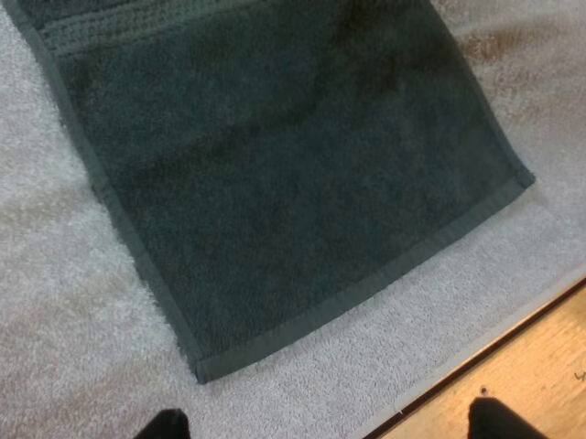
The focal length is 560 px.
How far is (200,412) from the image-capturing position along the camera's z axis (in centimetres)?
29.8

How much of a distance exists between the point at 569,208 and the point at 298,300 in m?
0.233

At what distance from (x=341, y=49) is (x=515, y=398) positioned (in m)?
0.259

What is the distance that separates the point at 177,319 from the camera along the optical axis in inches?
12.01

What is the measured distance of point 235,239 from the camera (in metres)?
0.327

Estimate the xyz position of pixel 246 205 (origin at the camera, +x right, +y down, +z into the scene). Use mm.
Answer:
(-35, -14, 334)

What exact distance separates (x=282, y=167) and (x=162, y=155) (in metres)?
0.073

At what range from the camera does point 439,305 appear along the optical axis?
1.202 ft

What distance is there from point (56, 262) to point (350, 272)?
167 millimetres

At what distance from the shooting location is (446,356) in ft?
1.179

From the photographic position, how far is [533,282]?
0.399 m

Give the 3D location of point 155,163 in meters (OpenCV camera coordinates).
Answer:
(-0.086, -0.038, 0.319)

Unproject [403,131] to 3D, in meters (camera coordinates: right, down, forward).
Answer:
(0.067, -0.068, 0.386)

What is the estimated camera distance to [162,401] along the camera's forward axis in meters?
0.293

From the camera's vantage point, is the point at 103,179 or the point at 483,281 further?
the point at 483,281

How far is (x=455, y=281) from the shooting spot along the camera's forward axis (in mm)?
375

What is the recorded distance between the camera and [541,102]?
44.3 centimetres

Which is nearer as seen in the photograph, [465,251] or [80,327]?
[80,327]

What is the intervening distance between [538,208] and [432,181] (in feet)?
0.302

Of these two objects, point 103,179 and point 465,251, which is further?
point 465,251

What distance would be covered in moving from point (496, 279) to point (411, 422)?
0.118m
